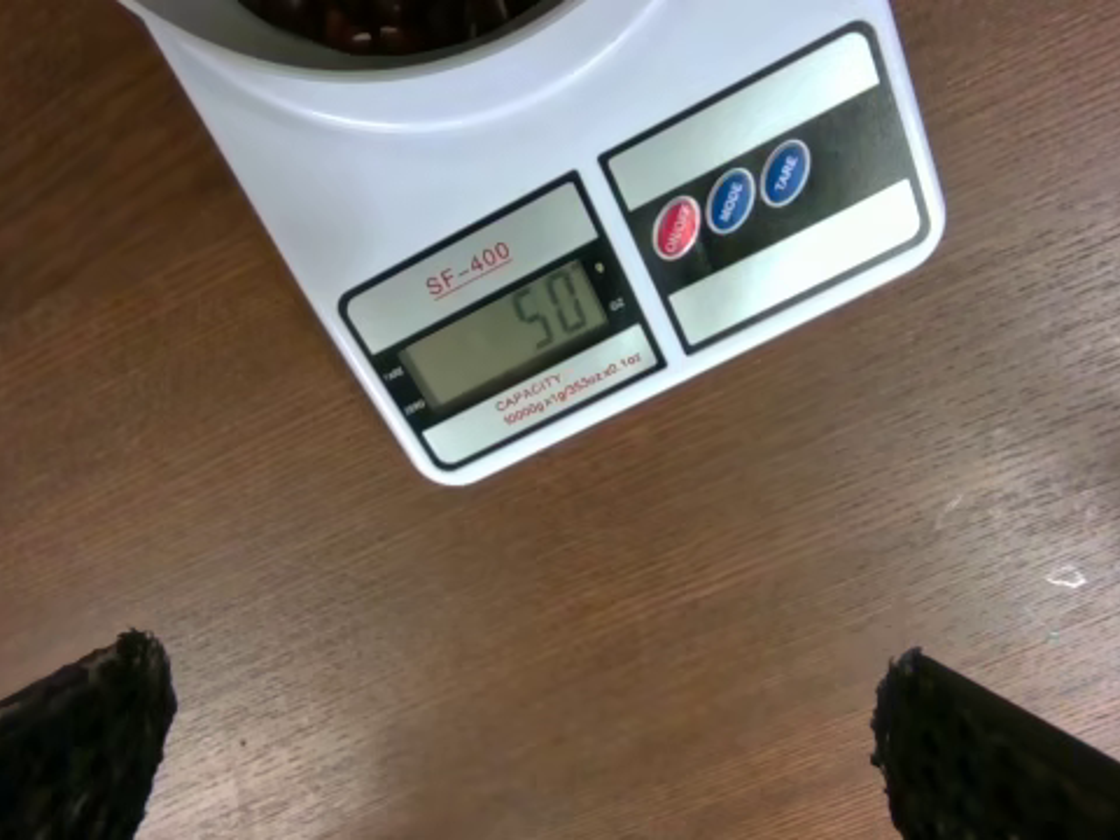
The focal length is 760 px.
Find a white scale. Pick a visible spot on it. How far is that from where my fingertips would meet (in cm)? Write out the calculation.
Where the fingertips would meet: at (531, 690), depth ~ 9.5 cm
White scale: at (570, 206), depth ~ 18.5 cm
Forward = object depth - fingertip depth = 18.5 - 9.5 = 9.0 cm
Right of the fingertips ~ 0.9 cm
Down from the fingertips ~ -8.6 cm
Total distance = sqrt(forward**2 + right**2 + down**2) = sqrt(9.0**2 + 0.9**2 + (-8.6)**2) = 12.5 cm
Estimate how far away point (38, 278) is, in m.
0.213
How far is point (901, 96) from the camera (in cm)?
17.8
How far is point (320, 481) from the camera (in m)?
0.228
